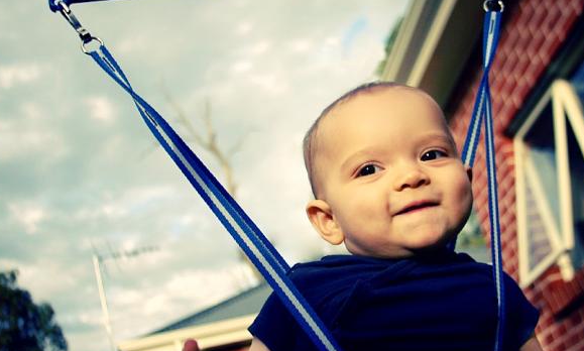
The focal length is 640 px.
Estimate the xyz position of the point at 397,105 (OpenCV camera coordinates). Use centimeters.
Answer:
(26, -17, 154)

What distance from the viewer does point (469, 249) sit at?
1381cm

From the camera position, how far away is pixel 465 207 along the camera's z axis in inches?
58.2

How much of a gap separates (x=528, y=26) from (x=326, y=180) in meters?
3.65

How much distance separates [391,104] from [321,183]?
0.27 m

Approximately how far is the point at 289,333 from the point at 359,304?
21 cm

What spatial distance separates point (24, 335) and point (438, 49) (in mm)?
25114

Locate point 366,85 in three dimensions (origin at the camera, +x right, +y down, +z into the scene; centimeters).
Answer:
(20, -24, 171)

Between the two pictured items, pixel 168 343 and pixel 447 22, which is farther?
pixel 168 343

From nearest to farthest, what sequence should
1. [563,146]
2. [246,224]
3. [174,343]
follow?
[246,224], [563,146], [174,343]

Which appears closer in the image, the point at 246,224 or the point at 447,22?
the point at 246,224

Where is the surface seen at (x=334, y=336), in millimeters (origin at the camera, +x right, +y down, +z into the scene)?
(92, 347, 1375)

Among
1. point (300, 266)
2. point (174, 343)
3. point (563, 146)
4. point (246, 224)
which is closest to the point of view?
point (246, 224)

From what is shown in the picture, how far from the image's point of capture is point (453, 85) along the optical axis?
594 cm

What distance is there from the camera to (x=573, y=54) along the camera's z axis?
4.33m

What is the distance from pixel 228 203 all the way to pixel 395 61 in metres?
4.86

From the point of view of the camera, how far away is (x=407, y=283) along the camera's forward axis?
143cm

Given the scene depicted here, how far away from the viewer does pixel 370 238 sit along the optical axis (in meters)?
1.49

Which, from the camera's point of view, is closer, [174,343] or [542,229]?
[542,229]

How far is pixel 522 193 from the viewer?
5.18 m

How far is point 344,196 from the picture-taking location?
4.96 ft

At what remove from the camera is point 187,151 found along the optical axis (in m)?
1.36

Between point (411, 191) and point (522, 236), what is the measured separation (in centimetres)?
411
